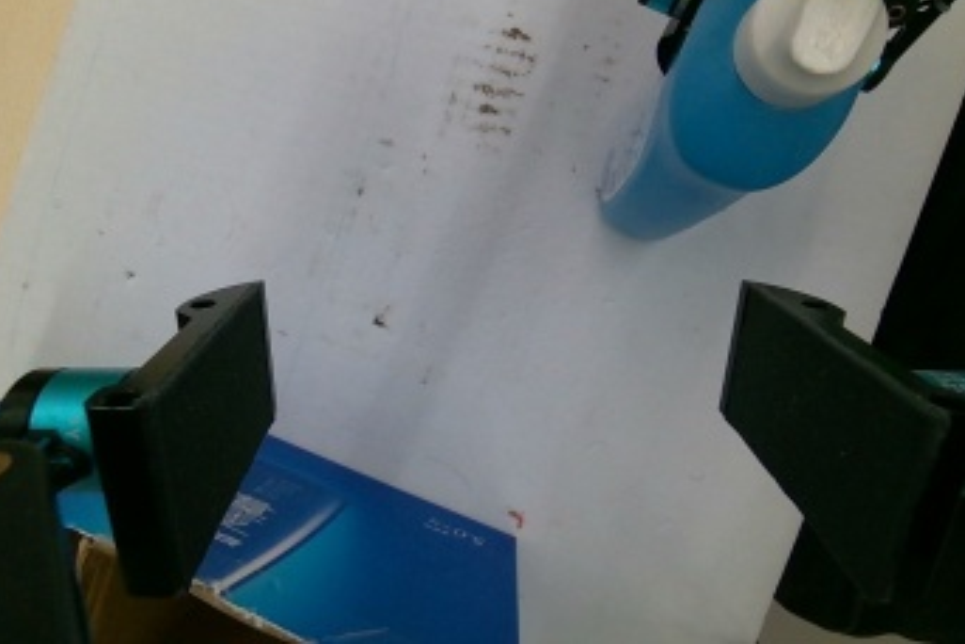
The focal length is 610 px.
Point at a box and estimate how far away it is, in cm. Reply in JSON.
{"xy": [342, 563], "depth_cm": 24.2}
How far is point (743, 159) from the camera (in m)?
0.19
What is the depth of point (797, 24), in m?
0.15
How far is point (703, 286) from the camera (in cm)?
33.6
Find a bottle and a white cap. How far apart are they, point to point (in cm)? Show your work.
Bottle: pixel (777, 60), depth ≈ 15.6 cm
White cap: pixel (814, 29), depth ≈ 14.7 cm
Difference across the image ≈ 0.6 cm
Depth difference = 15.6 - 14.7 = 0.9 cm
Total distance = √(difference across the image² + depth difference²) = √(0.6² + 0.9²) = 1.1 cm
